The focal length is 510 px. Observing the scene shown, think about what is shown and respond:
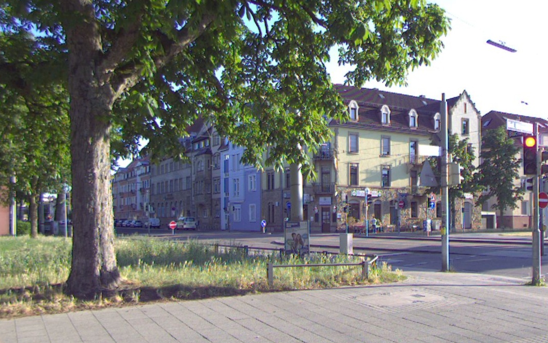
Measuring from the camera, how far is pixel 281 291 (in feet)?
27.2

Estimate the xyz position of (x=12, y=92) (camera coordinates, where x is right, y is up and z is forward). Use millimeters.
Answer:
(-5735, 1637, 12011)

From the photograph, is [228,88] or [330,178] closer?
[228,88]

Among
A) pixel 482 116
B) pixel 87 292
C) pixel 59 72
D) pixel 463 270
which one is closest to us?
pixel 87 292

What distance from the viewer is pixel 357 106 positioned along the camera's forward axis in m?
58.5

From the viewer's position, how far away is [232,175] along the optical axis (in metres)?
73.6

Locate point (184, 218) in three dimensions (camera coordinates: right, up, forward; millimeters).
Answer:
(-13317, -6821, 78006)

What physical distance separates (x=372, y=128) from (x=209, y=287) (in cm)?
5171

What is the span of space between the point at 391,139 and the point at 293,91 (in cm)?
5009

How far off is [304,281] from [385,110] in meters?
52.6

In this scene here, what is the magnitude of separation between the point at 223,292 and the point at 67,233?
250 centimetres

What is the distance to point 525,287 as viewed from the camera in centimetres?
919

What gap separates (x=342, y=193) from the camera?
5472 centimetres

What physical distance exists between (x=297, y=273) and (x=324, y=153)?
45524mm

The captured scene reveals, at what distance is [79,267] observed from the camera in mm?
7865

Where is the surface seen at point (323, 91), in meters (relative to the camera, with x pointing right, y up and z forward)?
(1.00, 1.51, 10.15)

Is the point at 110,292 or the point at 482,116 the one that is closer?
the point at 110,292

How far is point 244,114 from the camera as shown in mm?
12582

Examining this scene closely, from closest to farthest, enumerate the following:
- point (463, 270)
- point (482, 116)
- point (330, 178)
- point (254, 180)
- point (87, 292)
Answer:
point (87, 292), point (463, 270), point (330, 178), point (254, 180), point (482, 116)

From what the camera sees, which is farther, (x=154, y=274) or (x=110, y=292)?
(x=154, y=274)

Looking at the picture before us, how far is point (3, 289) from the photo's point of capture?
7.55 metres

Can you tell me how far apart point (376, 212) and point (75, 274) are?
52.6m

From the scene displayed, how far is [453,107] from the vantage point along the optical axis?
64122mm
